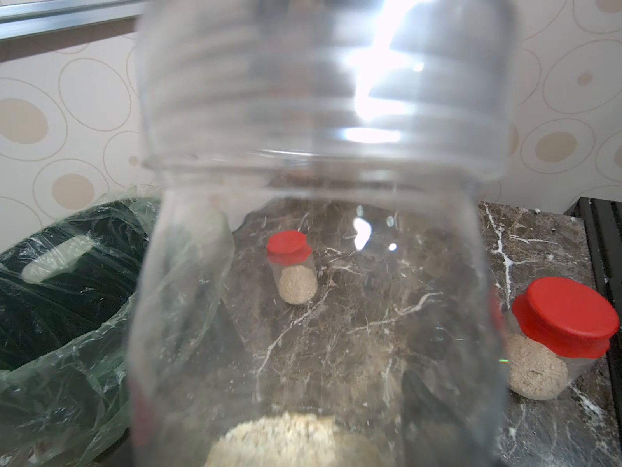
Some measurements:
<question>Is the surface at x=514, y=247 nearer than 23 cm to the camera or not?</question>
<answer>Nope</answer>
<question>Camera-to-surface at x=52, y=277 range? Tell me briefly.</question>
<answer>Roughly 26.7 cm from the viewpoint.</answer>
<question>The surface at x=140, y=202 is how far from the camera? Tell me briefly.</question>
<answer>24.5 cm from the camera.</answer>
<question>depth of the surface at x=425, y=402
Tell me briefly.</question>
<answer>34.3 cm or so.</answer>
<question>depth from camera for the surface at x=48, y=211
Tell me briefly.</question>
<answer>41.8 cm from the camera.</answer>
